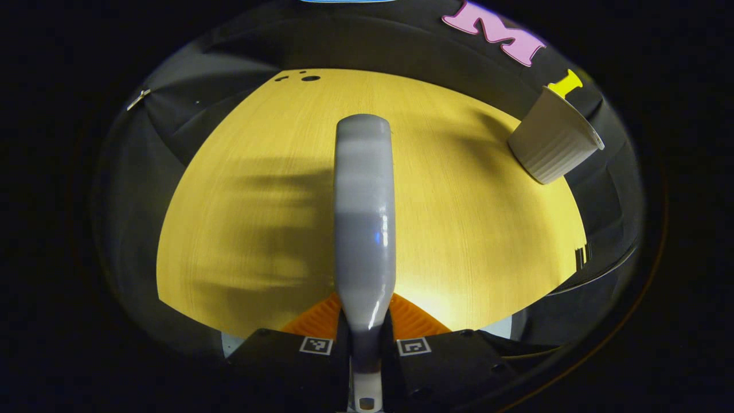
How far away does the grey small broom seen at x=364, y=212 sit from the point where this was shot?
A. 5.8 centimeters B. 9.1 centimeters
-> B
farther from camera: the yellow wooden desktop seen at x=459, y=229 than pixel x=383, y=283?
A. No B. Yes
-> B
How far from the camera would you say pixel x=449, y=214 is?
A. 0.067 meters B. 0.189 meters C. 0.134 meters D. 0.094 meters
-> B
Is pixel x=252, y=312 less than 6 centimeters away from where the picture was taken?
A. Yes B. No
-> B
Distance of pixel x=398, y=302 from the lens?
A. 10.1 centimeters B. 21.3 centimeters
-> A
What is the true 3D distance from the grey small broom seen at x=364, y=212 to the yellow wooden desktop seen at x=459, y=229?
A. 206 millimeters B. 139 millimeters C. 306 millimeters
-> B
